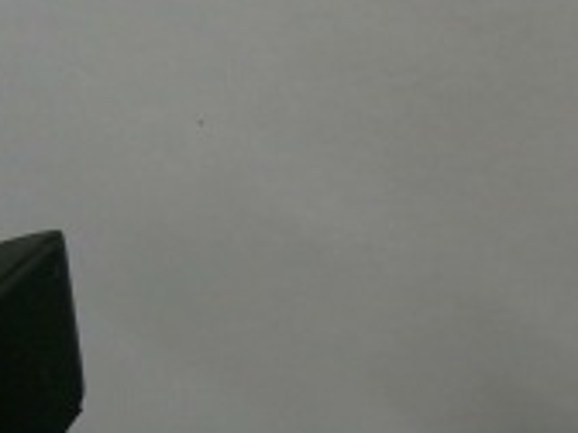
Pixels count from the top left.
Is the spot at pixel column 15, row 176 located more distant from the camera compared to the spot at pixel column 500, row 417? -> yes
Is the spot at pixel column 283, row 372 located more distant from the camera compared to the spot at pixel column 431, row 32? -> no
Measure the straight-line distance from the spot at pixel column 283, row 372 to the spot at pixel column 500, row 417. -> The distance from the spot at pixel column 283, row 372 to the spot at pixel column 500, row 417 is 46 mm.
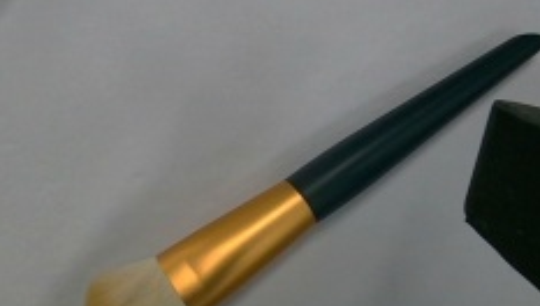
Measure the straight-line distance from the makeup brush at column 281, row 232 to the spot at pixel column 267, row 73. -> The distance from the makeup brush at column 281, row 232 to the spot at pixel column 267, row 73 is 55 mm.
